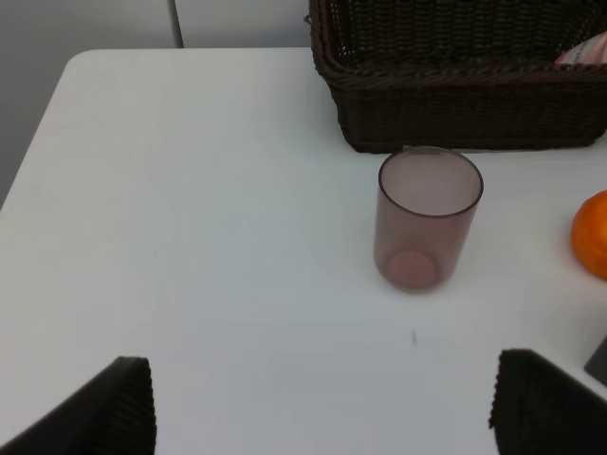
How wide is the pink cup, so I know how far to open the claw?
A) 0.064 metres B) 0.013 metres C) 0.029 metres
A
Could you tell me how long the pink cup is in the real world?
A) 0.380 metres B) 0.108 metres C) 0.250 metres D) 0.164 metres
B
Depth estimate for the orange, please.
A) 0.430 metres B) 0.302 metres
A
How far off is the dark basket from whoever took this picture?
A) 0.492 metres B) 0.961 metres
A
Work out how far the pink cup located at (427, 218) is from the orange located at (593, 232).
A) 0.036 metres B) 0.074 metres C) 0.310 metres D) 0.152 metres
D
